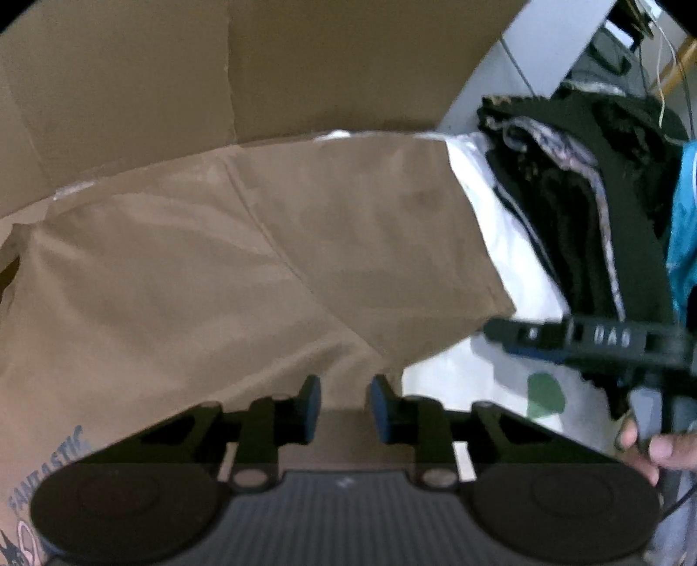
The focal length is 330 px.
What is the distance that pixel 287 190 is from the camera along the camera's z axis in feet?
0.881

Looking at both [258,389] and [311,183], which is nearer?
[258,389]

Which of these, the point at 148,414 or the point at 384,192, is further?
the point at 384,192

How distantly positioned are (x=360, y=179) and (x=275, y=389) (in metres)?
0.199

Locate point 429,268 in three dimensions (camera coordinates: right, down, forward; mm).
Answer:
(66, -22, 262)

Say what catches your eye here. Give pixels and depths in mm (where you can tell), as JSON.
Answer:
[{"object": "tan T-shirt", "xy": [261, 261], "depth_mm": 244}, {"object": "cardboard wall", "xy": [130, 74]}]

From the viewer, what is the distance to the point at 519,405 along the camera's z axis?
231 millimetres

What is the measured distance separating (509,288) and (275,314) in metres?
0.191

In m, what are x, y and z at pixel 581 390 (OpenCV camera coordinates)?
(0.228, 0.093, 0.249)

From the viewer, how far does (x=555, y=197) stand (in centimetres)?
23.0

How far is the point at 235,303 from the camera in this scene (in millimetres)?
224

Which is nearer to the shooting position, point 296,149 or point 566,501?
point 566,501

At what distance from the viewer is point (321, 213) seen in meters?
0.270

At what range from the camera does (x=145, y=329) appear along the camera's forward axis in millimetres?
199

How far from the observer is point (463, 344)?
0.239 meters

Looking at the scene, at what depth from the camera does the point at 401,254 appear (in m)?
0.265

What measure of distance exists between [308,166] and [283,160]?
0.97 inches

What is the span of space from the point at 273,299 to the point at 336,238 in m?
0.074
